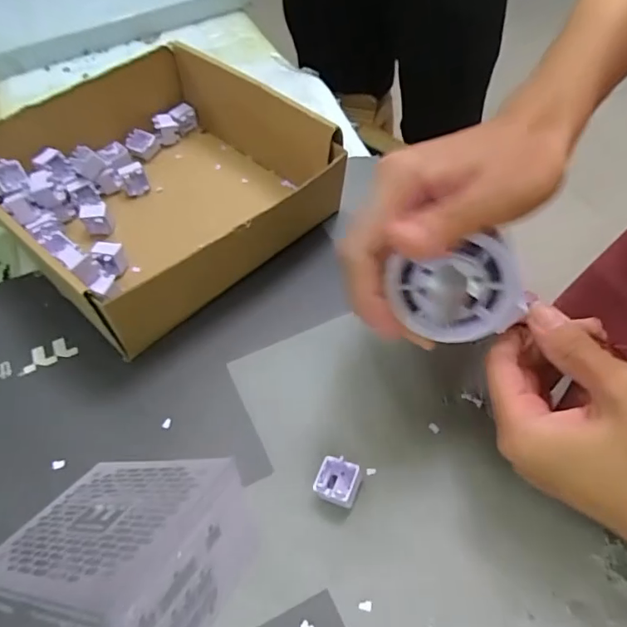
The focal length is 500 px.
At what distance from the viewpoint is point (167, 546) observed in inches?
9.86

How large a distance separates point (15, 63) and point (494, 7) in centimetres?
77.9

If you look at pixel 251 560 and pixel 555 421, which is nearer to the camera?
pixel 555 421

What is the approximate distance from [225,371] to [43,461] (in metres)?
0.114

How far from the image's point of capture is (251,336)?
32.5 cm

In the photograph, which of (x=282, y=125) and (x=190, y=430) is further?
(x=282, y=125)

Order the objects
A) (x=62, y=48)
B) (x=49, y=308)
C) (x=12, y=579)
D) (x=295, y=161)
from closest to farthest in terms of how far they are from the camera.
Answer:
(x=12, y=579)
(x=49, y=308)
(x=295, y=161)
(x=62, y=48)

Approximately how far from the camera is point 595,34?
0.813ft

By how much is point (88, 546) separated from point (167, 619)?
57 millimetres

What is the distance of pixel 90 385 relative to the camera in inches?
12.17

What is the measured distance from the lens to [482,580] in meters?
0.238

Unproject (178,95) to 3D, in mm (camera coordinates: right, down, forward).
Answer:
(-122, -198, 456)

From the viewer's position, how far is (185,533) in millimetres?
254

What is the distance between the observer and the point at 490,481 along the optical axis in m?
0.264

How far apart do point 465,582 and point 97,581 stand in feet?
0.590

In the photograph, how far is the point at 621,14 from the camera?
24.8cm

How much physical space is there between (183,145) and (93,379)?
9.38 inches

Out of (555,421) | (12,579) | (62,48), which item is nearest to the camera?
(555,421)

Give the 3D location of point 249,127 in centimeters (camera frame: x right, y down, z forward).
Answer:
(-5.3, -15.4, 41.6)

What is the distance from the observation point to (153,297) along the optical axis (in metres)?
0.289

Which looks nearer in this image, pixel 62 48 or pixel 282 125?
pixel 282 125

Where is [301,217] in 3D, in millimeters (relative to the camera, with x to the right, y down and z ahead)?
(-9, -65, 344)

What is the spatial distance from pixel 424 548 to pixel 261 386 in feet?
0.422
